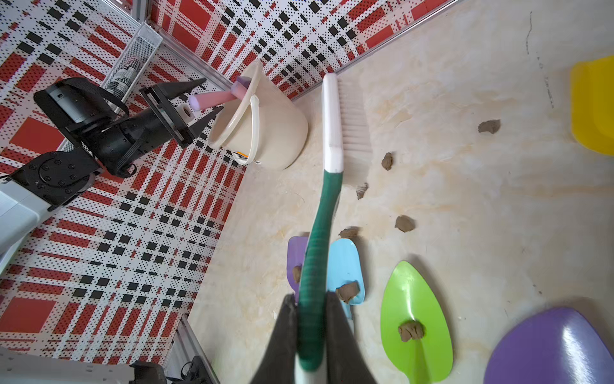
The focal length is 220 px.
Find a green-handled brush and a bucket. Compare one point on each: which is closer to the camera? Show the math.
Green-handled brush: pixel (344, 124), depth ≈ 13.4 cm
Bucket: pixel (259, 128), depth ≈ 43.7 cm
Compare the depths: 13.4 < 43.7
Closer to the camera: green-handled brush
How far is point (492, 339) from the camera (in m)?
0.187
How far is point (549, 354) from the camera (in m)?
0.155
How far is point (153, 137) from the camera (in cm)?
36.1
